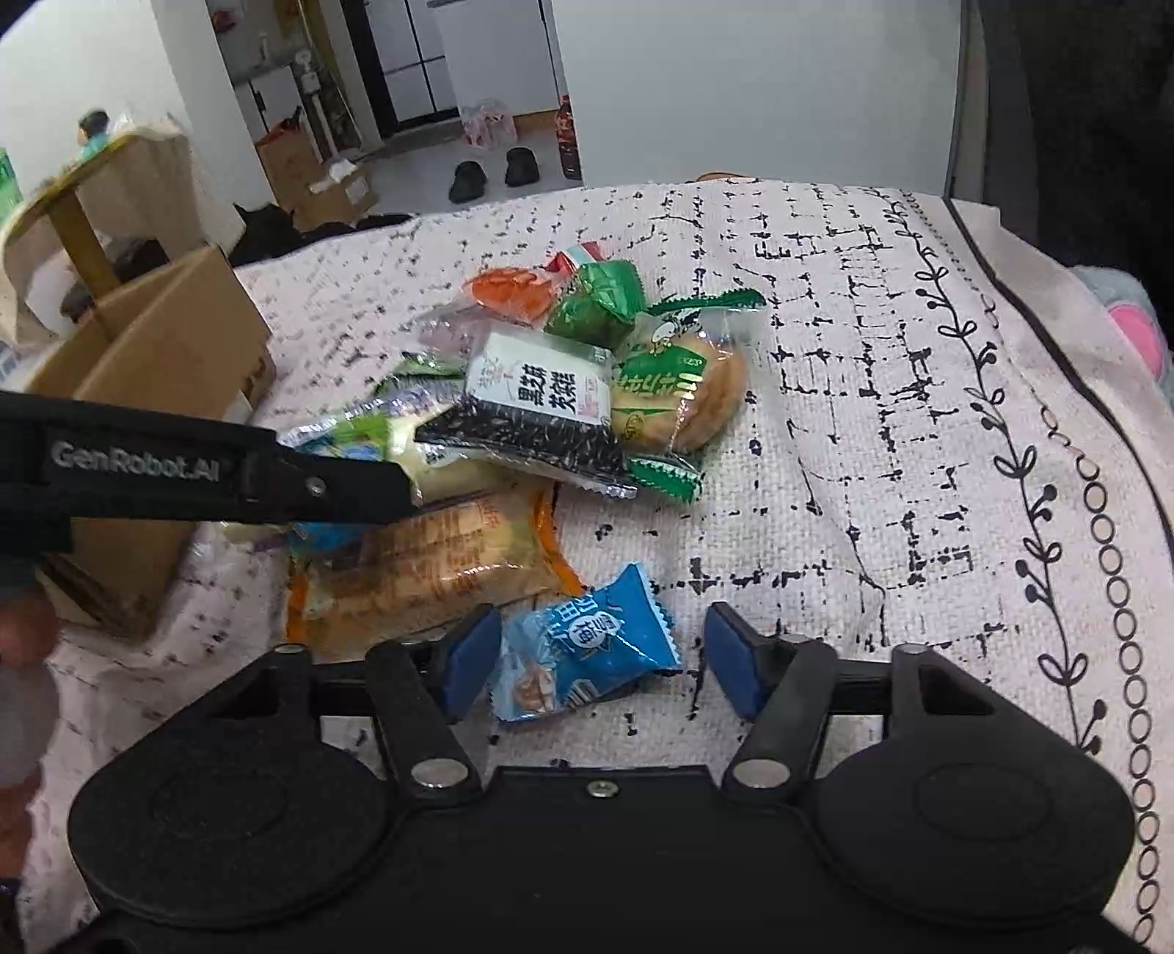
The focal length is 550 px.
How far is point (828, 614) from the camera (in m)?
0.142
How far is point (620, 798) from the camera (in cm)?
5.4
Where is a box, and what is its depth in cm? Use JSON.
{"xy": [177, 339], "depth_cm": 21.6}
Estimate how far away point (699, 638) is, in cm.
14.8
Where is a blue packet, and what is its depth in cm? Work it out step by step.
Pixel: (569, 654)
Opposite edges: (560, 604), (594, 700)
Size in pixels = √((594 - 560)² + (700 - 604)²) = 102 px
Actual size ≈ 2.9 cm
Depth = focal length · actual size / size in pixels = 550 · 2.9 / 102 = 15.6 cm
